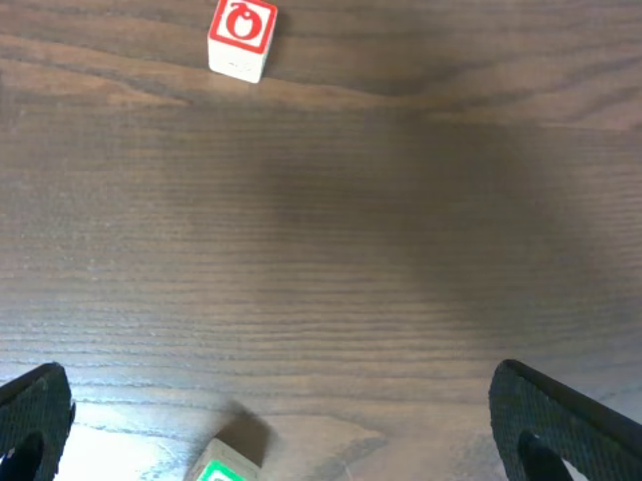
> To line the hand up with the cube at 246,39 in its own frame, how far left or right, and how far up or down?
left 1.5cm, then up 7.2cm
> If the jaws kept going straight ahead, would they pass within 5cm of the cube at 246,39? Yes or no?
no
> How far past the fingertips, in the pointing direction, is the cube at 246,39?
roughly 16.8cm
